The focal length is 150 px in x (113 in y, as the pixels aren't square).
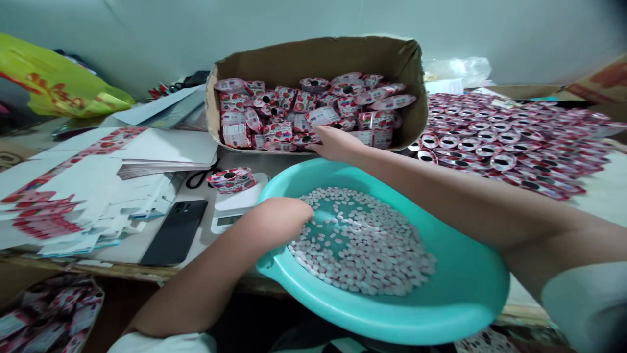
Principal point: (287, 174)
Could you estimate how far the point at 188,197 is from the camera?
408 millimetres

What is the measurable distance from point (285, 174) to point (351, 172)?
0.152m

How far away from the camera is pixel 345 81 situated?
41.5cm

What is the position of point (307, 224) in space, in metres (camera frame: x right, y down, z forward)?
(0.041, 0.132, 0.310)

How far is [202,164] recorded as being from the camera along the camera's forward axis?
396 mm

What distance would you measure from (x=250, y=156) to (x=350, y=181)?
32.6 cm

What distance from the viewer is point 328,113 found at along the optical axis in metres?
0.413

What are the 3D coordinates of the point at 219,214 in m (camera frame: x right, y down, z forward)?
(-0.147, 0.112, 0.331)

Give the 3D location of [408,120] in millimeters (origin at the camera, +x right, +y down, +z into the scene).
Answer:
(305, -185, 390)

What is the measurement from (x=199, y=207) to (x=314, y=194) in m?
0.279

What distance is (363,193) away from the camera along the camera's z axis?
14.21 inches

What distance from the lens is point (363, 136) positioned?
1.310 ft

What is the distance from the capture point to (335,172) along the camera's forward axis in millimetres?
344

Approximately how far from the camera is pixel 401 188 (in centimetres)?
23.7

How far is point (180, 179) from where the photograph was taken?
0.445 m

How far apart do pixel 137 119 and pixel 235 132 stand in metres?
0.388

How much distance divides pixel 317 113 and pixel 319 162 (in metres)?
0.207
